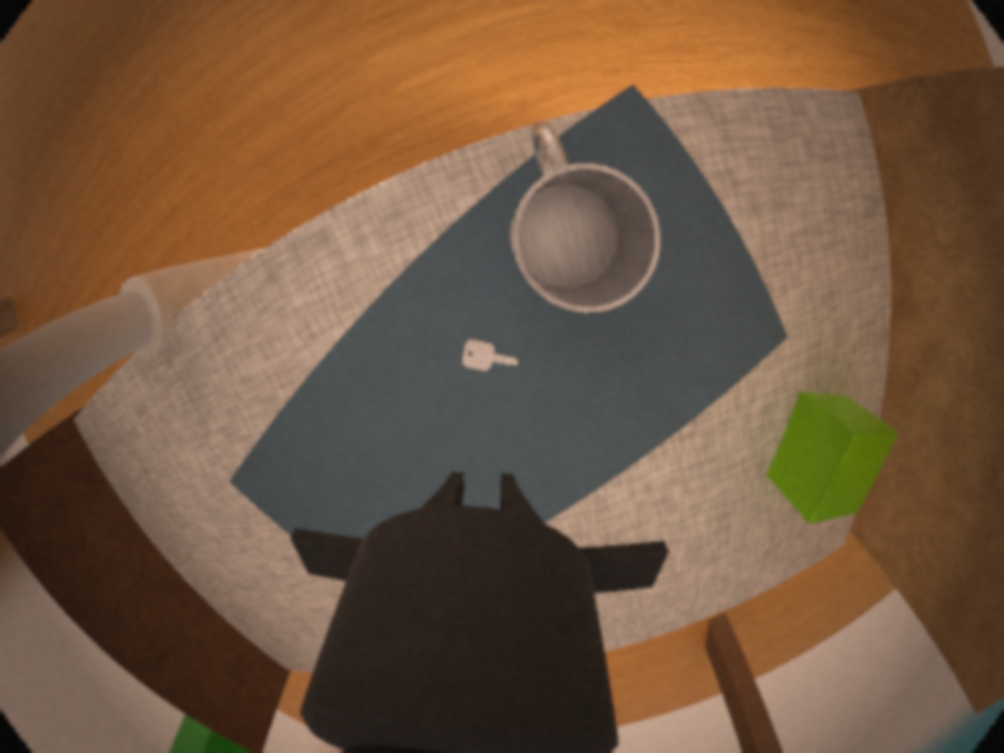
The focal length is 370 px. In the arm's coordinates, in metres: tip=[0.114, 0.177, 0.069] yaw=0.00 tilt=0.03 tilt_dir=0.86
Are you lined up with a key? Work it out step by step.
Key: at (483, 355)
Spot straight below the gripper: (491, 356)
Error right in the picture: about -0.006 m
Error up in the picture: about 0.001 m
Picture right, in the arm's axes = (cos(yaw), sin(yaw)) = (cos(0.00), sin(0.00)) = (1.000, 0.000)
Picture up, in the arm's axes = (-sin(yaw), cos(yaw)) = (0.000, 1.000)
Move = error right * picture right + error up * picture up = -0.006 * (1.000, 0.000) + 0.001 * (0.000, 1.000) = (-0.006, 0.001) m
Target = tip + move = (0.114, 0.177) + (-0.006, 0.001) = (0.108, 0.178) m
Length of the move = sqrt((-0.006)^2 + 0.001^2) = 0.006 m
Lined up (within 0.02 m)? 0.006 < 0.02, so yes
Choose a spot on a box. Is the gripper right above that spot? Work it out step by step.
Box: at (830, 455)
Spot straight below the gripper: (491, 356)
Error right in the picture: about 0.319 m
Error up in the picture: about -0.066 m
Picture right, in the arm's axes = (cos(yaw), sin(yaw)) = (cos(0.00), sin(0.00)) = (1.000, 0.000)
Picture up, in the arm's axes = (-sin(yaw), cos(yaw)) = (0.000, 1.000)
Move = error right * picture right + error up * picture up = 0.319 * (1.000, 0.000) + (-0.066) * (0.000, 1.000) = (0.319, -0.066) m
Target = tip + move = (0.114, 0.177) + (0.319, -0.066) = (0.433, 0.111) m
Length of the move = sqrt(0.319^2 + (-0.066)^2) = 0.326 m
Lined up (within 0.02 m)? 0.326 >= 0.02, so no
